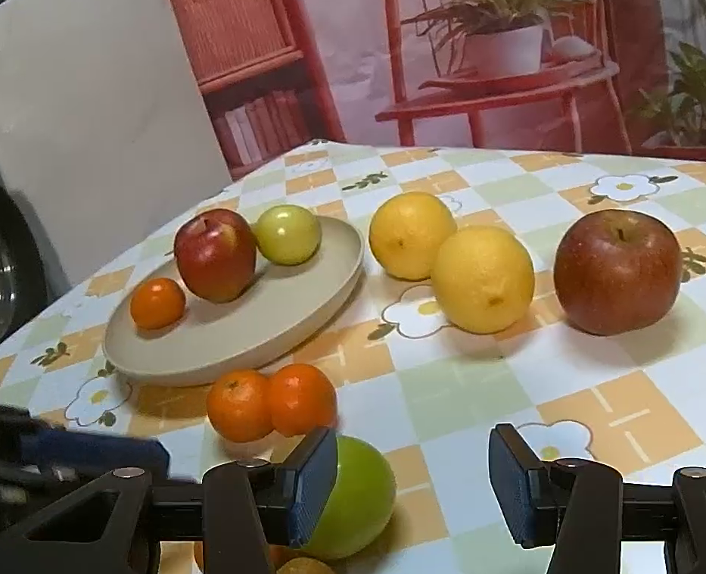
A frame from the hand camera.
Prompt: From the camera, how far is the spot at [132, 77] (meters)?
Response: 1.156

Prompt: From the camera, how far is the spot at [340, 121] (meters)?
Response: 0.951

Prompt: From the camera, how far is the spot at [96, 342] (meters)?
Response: 0.432

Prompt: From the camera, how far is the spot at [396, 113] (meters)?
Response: 0.954

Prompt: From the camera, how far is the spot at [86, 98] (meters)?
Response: 1.171

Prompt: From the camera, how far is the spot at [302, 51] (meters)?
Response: 0.885

